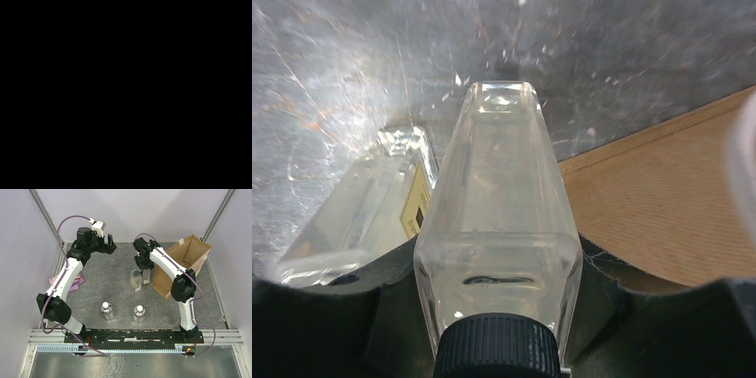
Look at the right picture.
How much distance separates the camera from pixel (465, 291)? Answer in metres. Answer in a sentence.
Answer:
Pixel (465, 291) is at a depth of 0.089 m.
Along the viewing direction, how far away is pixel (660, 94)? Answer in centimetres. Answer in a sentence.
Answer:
Measured from the camera, pixel (660, 94) is 26.7 cm away.
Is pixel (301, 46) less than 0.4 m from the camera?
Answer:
yes
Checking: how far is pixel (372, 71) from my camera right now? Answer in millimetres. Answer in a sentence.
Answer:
The depth of pixel (372, 71) is 239 mm.
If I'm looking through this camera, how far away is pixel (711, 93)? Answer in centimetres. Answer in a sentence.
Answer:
The distance between the lens and pixel (711, 93) is 27.0 cm.
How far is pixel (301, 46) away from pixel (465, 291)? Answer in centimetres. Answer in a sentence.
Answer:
The distance from pixel (301, 46) to pixel (465, 291) is 23.9 cm.
